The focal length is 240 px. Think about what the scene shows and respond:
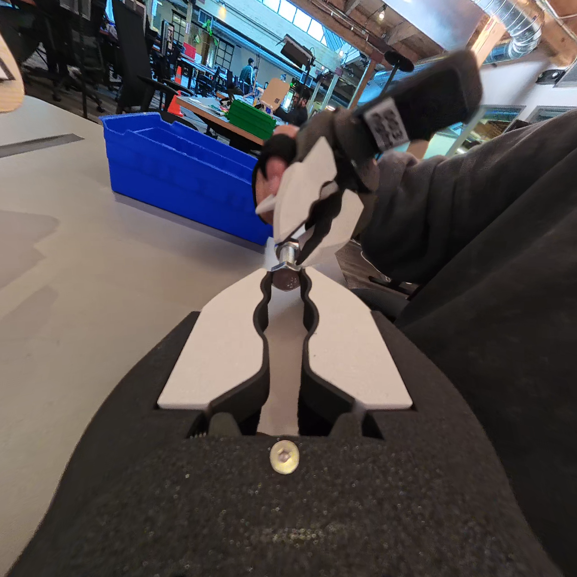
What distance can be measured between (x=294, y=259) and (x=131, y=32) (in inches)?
97.59

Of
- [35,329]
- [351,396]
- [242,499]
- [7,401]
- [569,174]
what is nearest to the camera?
[242,499]

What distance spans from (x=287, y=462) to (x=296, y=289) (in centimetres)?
35.3

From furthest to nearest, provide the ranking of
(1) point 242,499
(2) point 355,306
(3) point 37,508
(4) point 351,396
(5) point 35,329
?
(5) point 35,329 > (3) point 37,508 > (2) point 355,306 > (4) point 351,396 > (1) point 242,499

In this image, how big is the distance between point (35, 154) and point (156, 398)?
0.54 meters

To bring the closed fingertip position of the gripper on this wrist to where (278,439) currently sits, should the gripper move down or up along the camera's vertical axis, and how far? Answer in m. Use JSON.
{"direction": "down", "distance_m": 0.042}

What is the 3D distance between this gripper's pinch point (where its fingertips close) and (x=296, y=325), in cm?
20.0

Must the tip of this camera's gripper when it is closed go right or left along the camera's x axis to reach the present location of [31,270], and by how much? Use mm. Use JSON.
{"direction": "left", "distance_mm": 247}

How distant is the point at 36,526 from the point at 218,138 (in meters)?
3.18

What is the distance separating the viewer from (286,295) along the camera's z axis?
38.0 cm

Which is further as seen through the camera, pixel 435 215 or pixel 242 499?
pixel 435 215

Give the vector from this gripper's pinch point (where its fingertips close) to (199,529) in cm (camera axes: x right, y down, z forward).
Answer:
(-1.4, 5.0, -10.3)

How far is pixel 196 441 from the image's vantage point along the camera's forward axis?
0.168ft

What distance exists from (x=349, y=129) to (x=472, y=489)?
231 millimetres

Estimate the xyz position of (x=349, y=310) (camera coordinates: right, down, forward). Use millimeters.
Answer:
(24, 9, 94)

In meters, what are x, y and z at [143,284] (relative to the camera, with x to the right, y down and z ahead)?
(-0.166, -0.005, 0.278)

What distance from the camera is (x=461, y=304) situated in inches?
12.61

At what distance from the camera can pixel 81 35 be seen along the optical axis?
2.11 metres

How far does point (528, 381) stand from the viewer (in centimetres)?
24.1

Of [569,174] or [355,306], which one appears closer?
[355,306]

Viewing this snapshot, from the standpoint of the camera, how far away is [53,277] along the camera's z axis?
0.24 m

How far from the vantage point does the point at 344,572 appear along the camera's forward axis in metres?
0.04

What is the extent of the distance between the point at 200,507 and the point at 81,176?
522mm

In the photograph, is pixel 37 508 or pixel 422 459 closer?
pixel 422 459

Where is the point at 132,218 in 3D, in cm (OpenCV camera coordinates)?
(-23.6, -10.6, 36.6)

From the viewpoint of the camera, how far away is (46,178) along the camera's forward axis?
35.0cm

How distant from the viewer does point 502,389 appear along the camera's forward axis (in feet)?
0.84
